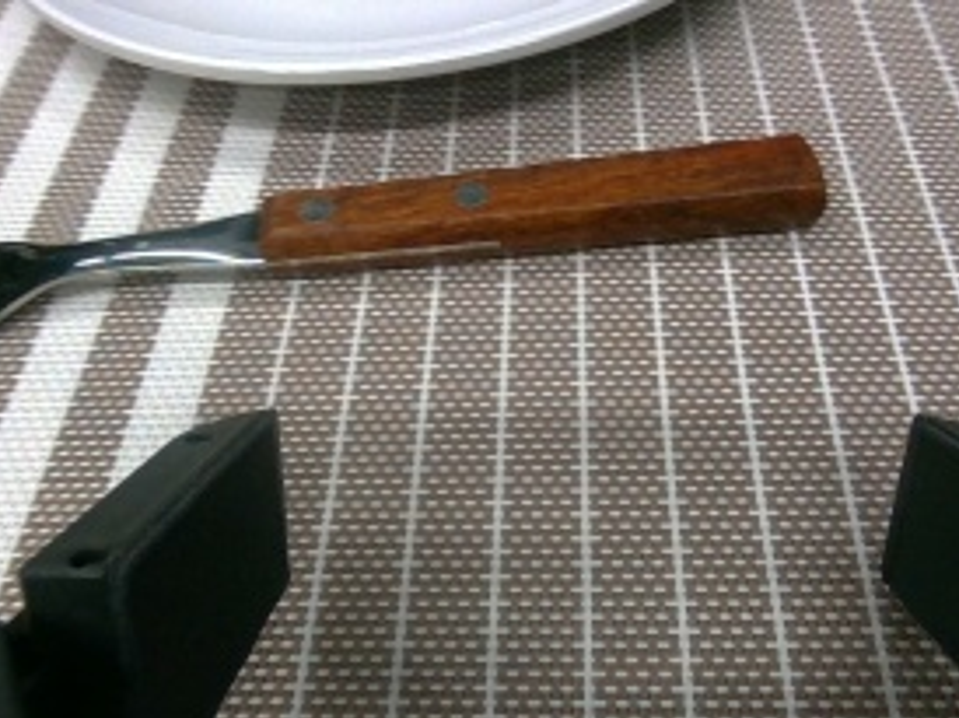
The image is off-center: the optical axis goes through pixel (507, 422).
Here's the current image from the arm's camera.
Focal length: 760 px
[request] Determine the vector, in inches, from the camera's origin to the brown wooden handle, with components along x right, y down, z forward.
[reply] (1.6, -1.6, 5.1)
